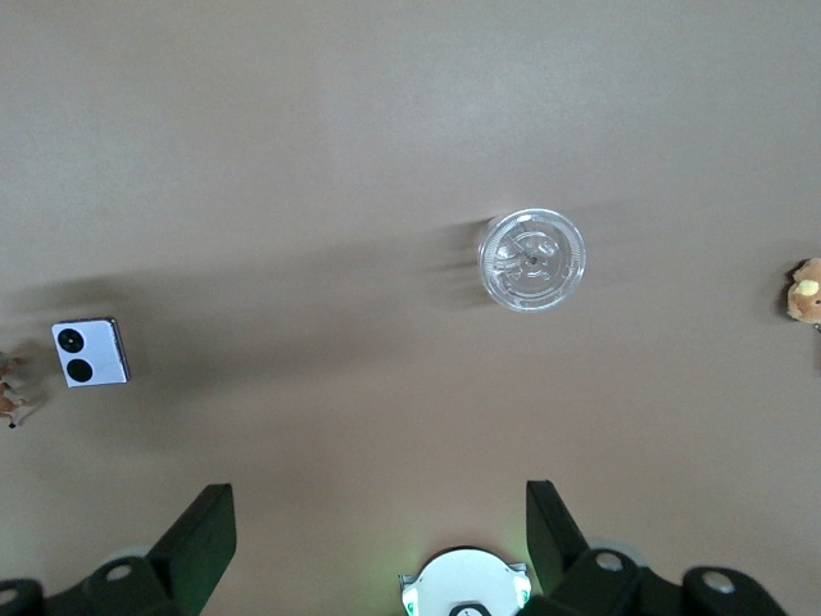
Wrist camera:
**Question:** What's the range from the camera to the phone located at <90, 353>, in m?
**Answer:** 0.611 meters.

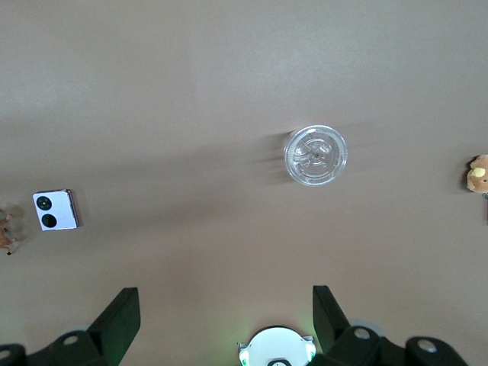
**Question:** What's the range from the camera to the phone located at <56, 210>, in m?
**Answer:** 0.615 meters.

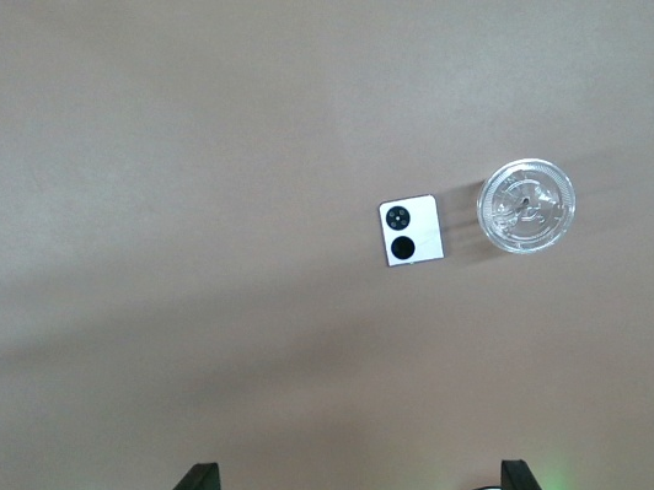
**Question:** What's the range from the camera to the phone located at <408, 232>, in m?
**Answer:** 0.637 meters.

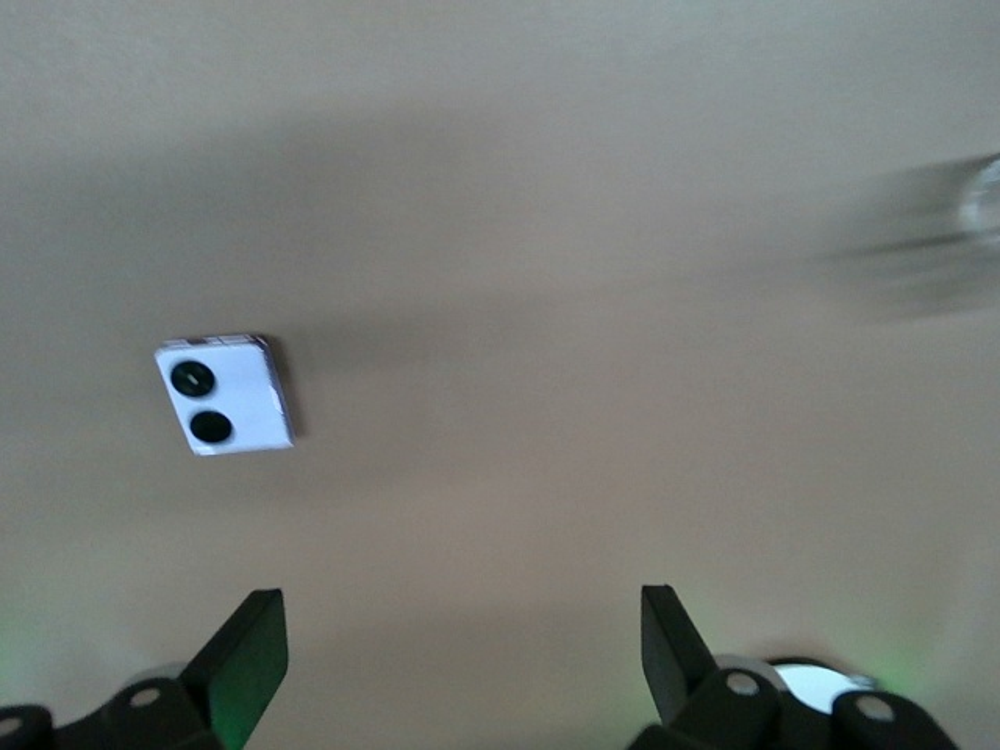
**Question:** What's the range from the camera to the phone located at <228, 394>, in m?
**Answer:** 0.419 meters.

